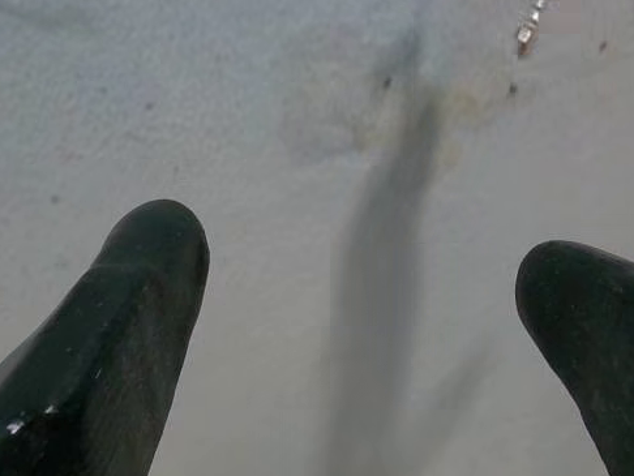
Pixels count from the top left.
**Question:** Which of pixel (342, 325) or pixel (230, 43) is the shorter distance from the camera?
**Answer:** Pixel (230, 43)

**Question:** What's the camera depth reading for pixel (544, 288) in mm?
**Answer:** 98 mm

**Question:** Which of pixel (268, 408) or pixel (200, 282) is the shorter distance from the camera?
**Answer:** Pixel (200, 282)

**Question:** What's the depth to pixel (120, 377) in mm?
**Answer:** 65 mm

**Question:** How far off is pixel (81, 65) from whoever took this picture in mm?
**Answer:** 181 mm

